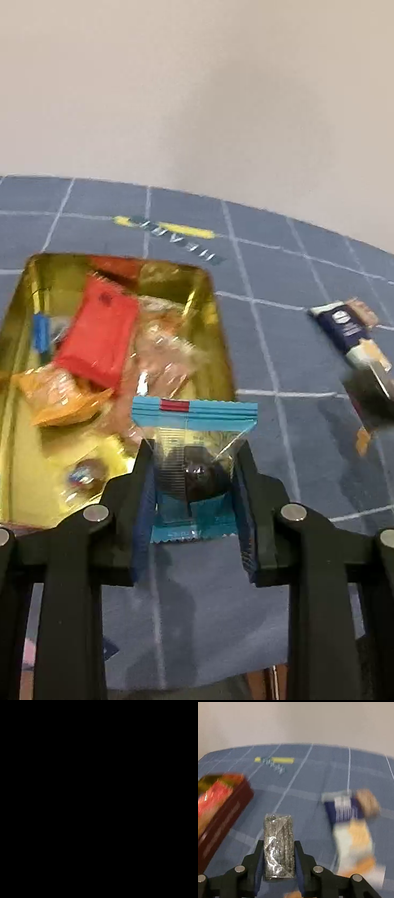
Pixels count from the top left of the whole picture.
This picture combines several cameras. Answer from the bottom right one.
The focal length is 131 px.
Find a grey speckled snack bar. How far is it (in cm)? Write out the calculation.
Pixel: (278, 845)
Endpoints: (263, 847), (293, 847)
Size in the image = 293 - 263 = 30 px
Actual size ≈ 2.6 cm
Depth = focal length * actual size / size in the image = 131 * 2.6 / 30 = 11.4 cm
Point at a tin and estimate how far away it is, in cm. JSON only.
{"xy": [216, 828], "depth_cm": 20.8}
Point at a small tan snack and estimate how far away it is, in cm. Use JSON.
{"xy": [366, 800], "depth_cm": 17.7}
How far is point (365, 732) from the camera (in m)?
0.270
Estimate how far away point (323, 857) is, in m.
0.163
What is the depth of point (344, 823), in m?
0.172
